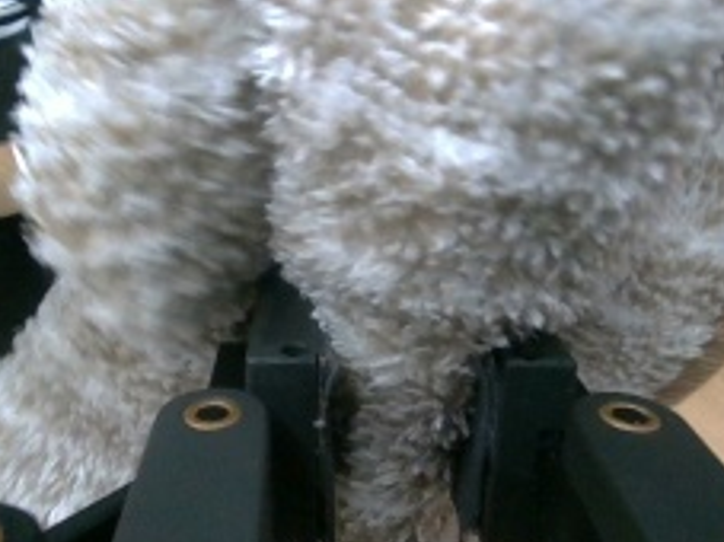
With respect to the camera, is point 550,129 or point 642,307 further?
point 642,307

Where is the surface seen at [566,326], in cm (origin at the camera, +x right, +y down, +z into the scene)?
(2.7, 0.7, 9.4)

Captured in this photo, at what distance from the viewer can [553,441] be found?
0.272 feet

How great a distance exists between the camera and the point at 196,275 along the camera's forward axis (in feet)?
0.31

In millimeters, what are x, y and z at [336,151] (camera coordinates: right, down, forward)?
(-3, -14, 82)

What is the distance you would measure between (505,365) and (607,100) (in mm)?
32

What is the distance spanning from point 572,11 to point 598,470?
0.160 ft

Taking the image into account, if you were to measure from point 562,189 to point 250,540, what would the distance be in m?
0.05

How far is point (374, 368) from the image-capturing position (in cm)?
8.8

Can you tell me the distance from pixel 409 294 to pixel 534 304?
1.6 cm

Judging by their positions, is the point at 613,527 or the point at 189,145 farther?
the point at 189,145

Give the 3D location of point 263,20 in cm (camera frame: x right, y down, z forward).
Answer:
(-1.2, -3.0, 8.2)

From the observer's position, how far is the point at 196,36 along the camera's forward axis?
83 millimetres

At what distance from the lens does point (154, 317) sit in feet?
0.32

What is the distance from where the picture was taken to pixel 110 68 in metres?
0.09

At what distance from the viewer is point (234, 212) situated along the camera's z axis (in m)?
0.09

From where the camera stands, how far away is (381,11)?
7.9 centimetres

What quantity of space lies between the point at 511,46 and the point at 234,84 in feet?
0.11

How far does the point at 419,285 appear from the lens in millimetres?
84
